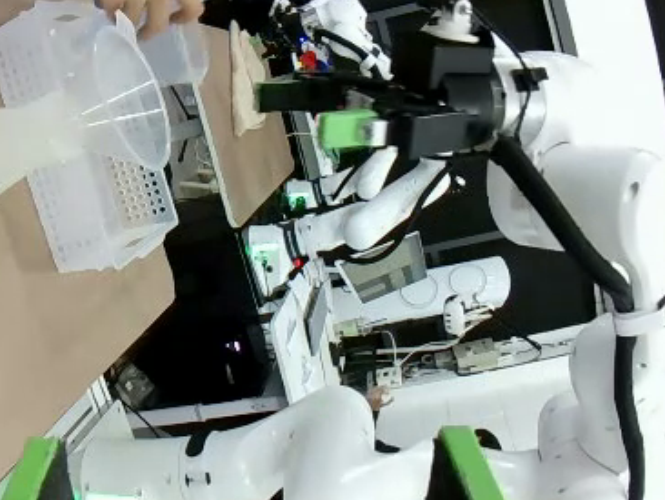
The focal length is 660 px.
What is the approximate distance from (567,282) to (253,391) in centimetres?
303.1

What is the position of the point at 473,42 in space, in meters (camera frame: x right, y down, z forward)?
(0.108, -0.155, 0.472)

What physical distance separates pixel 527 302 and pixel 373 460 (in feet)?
14.755

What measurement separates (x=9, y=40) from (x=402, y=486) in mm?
659

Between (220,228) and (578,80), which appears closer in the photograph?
(578,80)

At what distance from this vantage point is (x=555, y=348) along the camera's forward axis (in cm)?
482.0

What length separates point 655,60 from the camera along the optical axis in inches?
167.84

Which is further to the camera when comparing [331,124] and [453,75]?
[453,75]

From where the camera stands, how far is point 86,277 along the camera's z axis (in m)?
0.711

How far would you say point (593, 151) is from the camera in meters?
0.517

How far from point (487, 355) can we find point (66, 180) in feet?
14.770

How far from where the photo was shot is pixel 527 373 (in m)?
4.648

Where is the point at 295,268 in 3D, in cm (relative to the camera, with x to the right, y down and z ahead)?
(-11.4, 5.6, 203.2)

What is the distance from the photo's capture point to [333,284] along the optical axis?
3.077 metres

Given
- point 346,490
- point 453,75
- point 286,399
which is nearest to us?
point 453,75

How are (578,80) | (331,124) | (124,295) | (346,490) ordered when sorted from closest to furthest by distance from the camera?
(331,124) → (578,80) → (346,490) → (124,295)

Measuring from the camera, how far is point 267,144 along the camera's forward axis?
2.396 meters

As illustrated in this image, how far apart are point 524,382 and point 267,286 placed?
3.094 meters

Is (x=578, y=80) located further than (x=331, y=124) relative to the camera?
Yes

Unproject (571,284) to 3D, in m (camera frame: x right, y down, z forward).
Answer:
(1.877, 0.260, 4.928)

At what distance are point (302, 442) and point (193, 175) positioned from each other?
2.698m

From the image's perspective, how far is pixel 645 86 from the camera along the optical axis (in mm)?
4310

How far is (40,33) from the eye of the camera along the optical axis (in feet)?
1.900
